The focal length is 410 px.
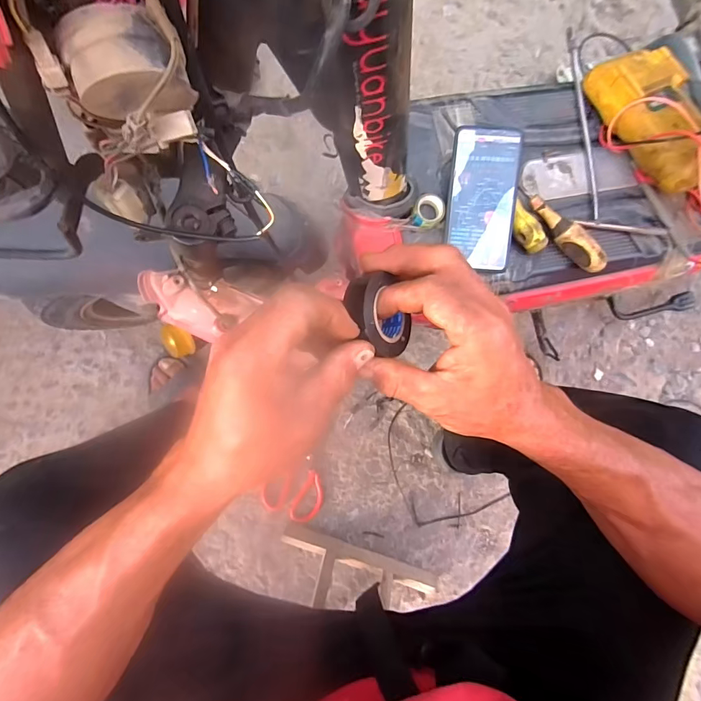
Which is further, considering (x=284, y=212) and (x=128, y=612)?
(x=284, y=212)

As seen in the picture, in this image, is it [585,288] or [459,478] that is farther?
[459,478]

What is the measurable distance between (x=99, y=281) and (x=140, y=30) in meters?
0.334

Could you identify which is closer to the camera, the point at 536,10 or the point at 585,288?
the point at 585,288

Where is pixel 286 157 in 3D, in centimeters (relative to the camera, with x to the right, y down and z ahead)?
(-13.4, -40.8, 85.7)

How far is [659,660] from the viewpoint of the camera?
1.204 ft

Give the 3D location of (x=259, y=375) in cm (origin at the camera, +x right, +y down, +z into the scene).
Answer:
(-4.7, 1.3, 21.1)

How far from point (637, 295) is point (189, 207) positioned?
3.188 feet

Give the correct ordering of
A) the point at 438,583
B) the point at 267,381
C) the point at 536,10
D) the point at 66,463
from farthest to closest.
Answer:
1. the point at 536,10
2. the point at 438,583
3. the point at 66,463
4. the point at 267,381

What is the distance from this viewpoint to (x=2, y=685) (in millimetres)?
236

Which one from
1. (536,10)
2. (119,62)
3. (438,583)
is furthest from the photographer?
(536,10)

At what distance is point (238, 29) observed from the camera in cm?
20.5

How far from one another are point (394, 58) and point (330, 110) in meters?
0.057

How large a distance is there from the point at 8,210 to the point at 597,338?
979 mm

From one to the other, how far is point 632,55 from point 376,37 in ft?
1.532

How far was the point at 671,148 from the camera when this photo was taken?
18.03 inches

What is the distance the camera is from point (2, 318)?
80.7 cm

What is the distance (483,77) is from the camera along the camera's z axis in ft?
2.979

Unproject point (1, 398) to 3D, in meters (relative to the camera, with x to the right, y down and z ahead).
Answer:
(-0.678, 0.092, 0.808)

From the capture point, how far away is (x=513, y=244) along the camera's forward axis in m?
0.496

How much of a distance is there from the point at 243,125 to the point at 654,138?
47.1cm

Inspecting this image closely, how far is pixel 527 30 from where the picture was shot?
935mm

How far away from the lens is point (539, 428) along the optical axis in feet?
0.865
